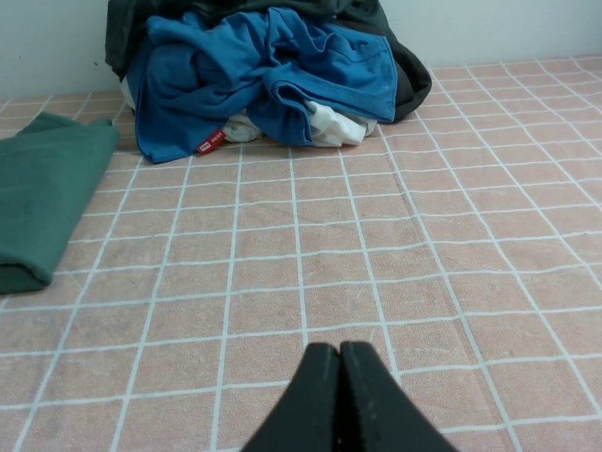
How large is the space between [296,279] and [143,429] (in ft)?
0.425

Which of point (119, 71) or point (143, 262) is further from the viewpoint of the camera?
point (119, 71)

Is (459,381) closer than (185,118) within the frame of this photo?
Yes

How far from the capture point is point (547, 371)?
11.28 inches

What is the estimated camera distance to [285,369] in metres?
0.301

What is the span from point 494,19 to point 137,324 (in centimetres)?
53.5

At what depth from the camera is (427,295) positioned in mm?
341

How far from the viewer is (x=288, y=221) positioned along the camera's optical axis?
0.418 metres

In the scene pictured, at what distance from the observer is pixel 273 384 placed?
29.3cm

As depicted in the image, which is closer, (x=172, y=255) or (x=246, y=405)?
(x=246, y=405)

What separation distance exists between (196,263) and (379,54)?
266mm

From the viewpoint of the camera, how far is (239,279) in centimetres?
36.6

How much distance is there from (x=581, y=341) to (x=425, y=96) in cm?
31.2

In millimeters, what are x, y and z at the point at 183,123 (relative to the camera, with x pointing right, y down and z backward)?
(-107, -93, -524)

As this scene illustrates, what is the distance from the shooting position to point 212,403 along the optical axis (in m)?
0.286

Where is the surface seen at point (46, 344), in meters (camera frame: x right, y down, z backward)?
(-0.145, 0.068, -0.330)

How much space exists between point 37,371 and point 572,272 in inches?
12.49

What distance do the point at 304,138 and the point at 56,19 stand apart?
36.5 cm

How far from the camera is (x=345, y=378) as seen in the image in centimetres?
9.7

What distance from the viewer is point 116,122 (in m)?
0.603

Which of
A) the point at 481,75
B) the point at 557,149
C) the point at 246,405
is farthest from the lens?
the point at 481,75

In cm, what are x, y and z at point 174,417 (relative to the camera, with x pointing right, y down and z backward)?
(-6.2, 9.4, -28.1)

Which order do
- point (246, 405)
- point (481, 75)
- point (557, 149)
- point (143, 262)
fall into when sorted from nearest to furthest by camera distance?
point (246, 405)
point (143, 262)
point (557, 149)
point (481, 75)
